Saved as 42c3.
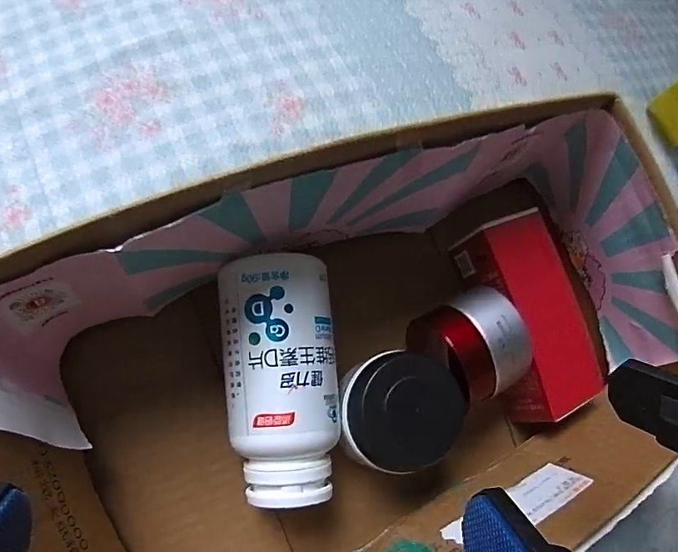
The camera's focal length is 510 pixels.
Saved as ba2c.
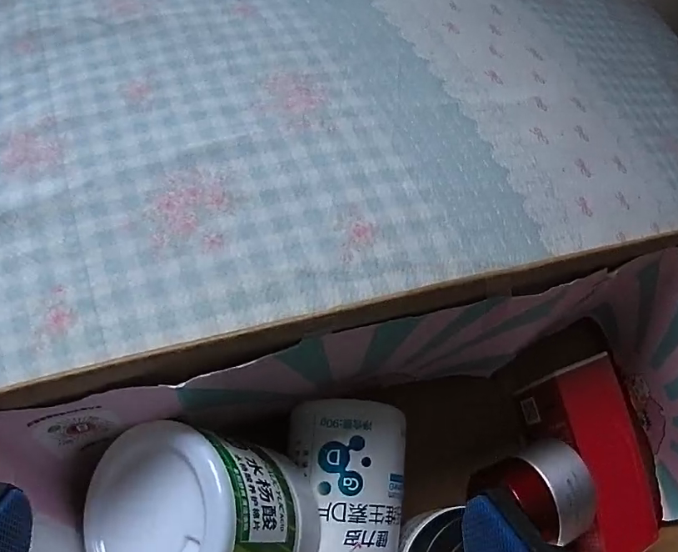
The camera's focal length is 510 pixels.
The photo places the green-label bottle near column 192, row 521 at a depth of 6 inches.
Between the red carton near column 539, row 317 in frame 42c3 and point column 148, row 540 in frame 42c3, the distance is 9 inches.
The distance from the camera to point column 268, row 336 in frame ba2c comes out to 6 inches.
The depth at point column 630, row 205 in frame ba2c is 14 inches.
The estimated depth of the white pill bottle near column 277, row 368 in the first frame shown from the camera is 9 inches.
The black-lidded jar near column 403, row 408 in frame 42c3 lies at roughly 9 inches from the camera.
